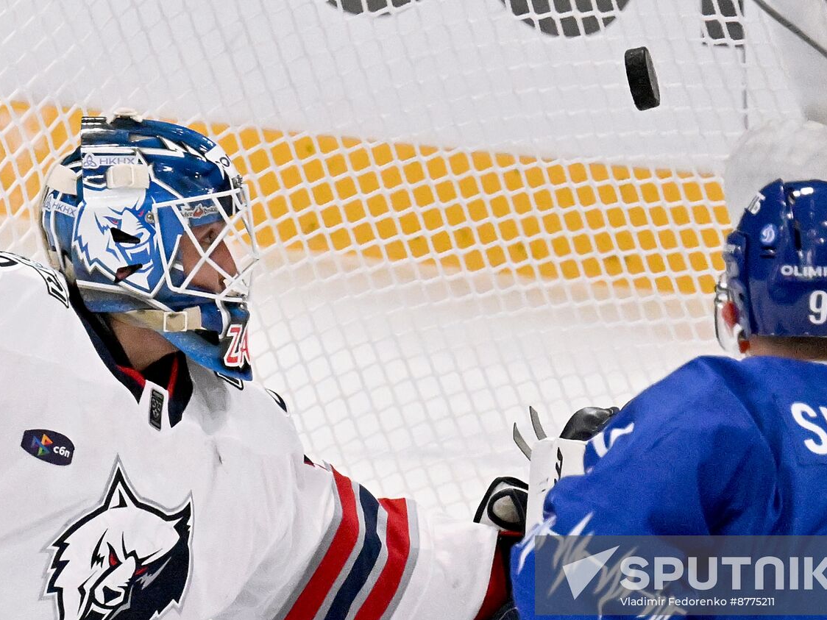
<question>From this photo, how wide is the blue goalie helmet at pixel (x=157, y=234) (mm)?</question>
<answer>217</answer>
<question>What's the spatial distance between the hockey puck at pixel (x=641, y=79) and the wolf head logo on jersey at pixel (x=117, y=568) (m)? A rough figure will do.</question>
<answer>0.89</answer>
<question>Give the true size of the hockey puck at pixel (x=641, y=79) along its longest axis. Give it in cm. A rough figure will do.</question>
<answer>8</answer>
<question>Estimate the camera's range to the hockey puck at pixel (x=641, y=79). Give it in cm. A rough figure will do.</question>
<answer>224</answer>
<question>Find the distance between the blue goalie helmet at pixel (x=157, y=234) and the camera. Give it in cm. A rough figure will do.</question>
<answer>196</answer>
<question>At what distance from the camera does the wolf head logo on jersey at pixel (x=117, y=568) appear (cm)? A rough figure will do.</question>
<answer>189</answer>
